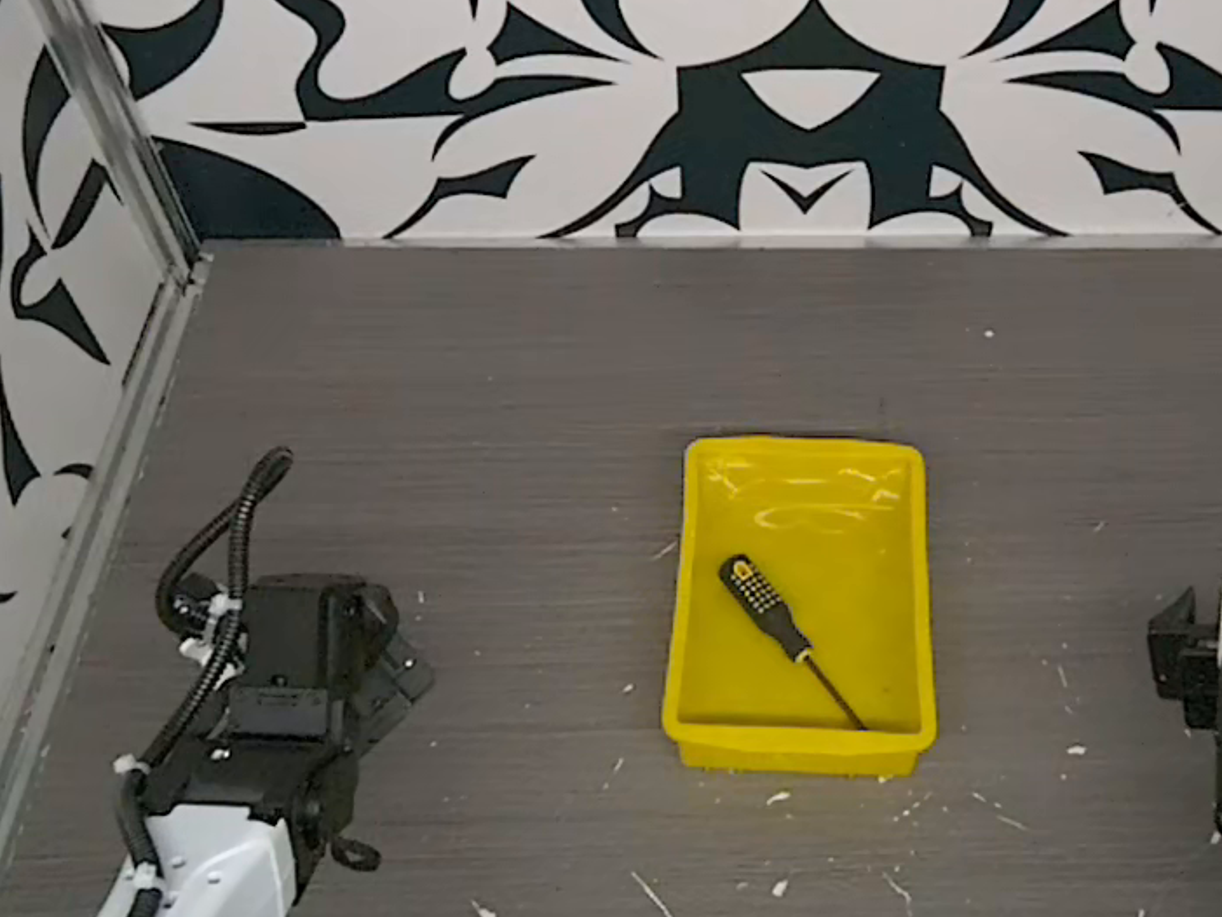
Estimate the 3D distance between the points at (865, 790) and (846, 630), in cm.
11.8
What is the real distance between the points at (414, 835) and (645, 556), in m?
0.262
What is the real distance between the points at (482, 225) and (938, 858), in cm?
71.5
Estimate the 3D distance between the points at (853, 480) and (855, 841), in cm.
28.4
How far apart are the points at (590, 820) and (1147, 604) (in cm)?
43.9
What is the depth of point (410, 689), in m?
0.819
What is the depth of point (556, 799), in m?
0.905
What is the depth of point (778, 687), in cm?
94.7
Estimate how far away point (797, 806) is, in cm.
89.7
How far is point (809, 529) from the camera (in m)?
1.044
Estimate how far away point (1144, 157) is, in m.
1.211
